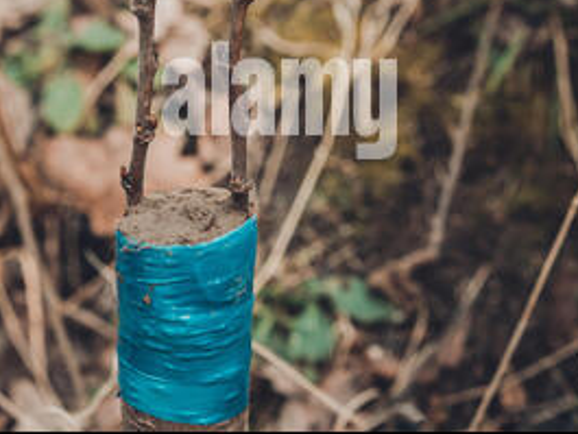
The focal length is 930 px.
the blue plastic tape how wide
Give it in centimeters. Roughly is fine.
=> 4 centimeters
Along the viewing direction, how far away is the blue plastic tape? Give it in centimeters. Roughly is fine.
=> 28 centimeters
